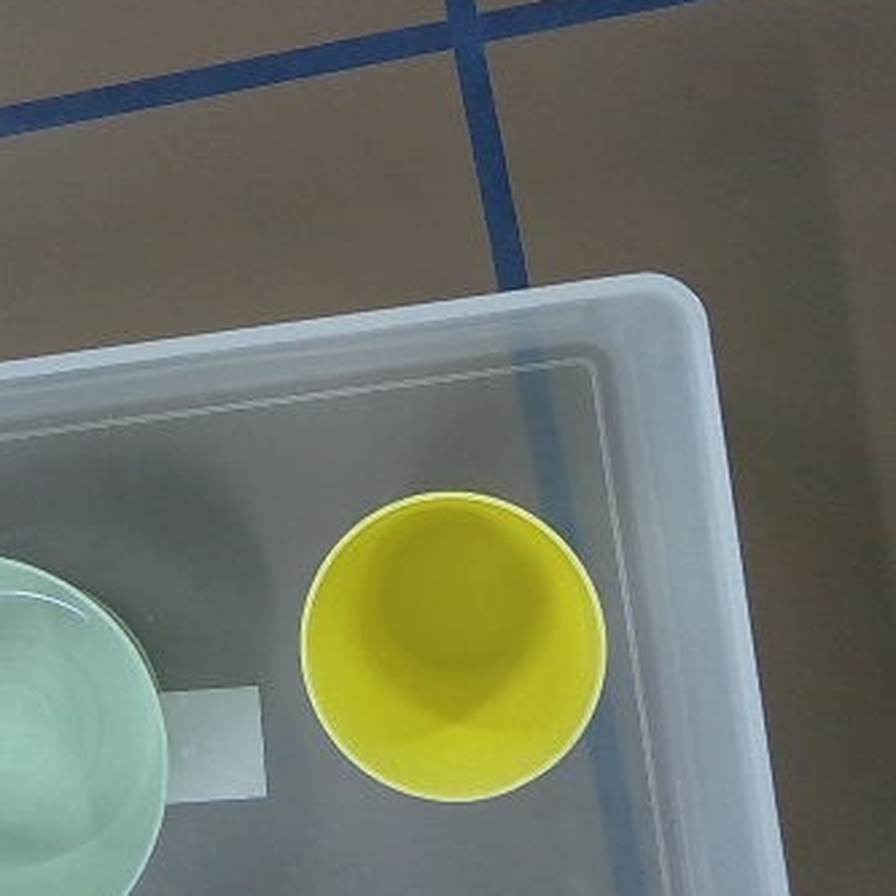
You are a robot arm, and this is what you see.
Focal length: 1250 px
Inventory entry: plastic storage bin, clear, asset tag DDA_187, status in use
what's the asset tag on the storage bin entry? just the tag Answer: DDA_187
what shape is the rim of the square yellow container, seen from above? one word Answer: Round
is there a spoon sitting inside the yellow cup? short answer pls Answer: no, it looks empty
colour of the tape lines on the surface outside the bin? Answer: dark blue
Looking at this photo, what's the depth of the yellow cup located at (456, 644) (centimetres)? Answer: Around 38.7 cm.
